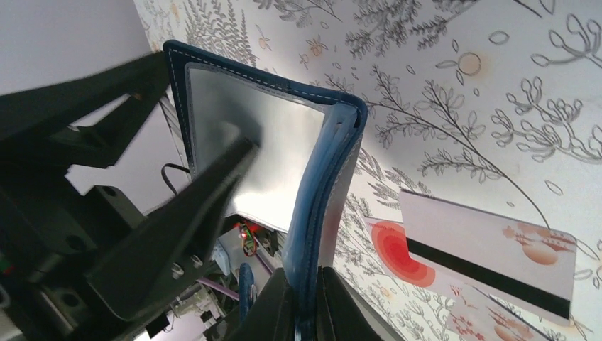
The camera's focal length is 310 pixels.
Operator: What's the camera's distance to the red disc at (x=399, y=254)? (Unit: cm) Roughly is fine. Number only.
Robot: 22
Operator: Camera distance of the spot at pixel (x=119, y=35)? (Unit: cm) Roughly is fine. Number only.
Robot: 52
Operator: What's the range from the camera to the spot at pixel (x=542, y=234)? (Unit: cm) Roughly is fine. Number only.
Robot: 13
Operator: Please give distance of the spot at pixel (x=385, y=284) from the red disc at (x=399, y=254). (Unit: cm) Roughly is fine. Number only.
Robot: 5
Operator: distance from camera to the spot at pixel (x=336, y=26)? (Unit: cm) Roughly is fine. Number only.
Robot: 17
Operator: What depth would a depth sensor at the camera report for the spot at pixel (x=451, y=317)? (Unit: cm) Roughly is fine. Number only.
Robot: 20
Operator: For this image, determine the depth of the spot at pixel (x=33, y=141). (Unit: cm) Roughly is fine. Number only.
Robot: 12
